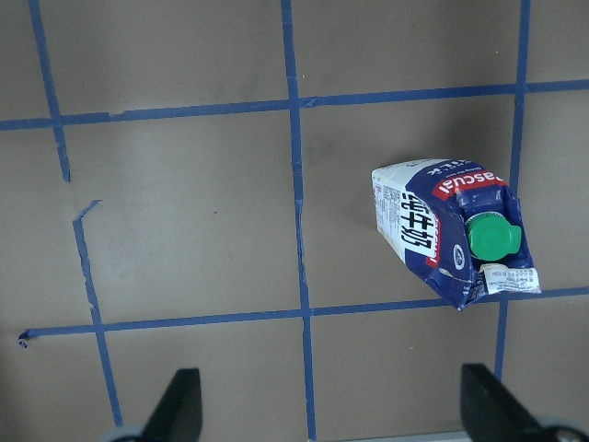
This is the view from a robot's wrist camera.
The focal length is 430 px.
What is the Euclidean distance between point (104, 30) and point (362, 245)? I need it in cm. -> Around 34.1 centimeters.
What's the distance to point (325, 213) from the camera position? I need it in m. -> Estimated at 0.468 meters.
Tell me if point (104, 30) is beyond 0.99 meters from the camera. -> Nope
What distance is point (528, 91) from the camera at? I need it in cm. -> Around 44.0 centimeters.
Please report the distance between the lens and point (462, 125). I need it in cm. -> It's roughly 44.8 centimeters from the lens.
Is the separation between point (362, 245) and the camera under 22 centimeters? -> Nope
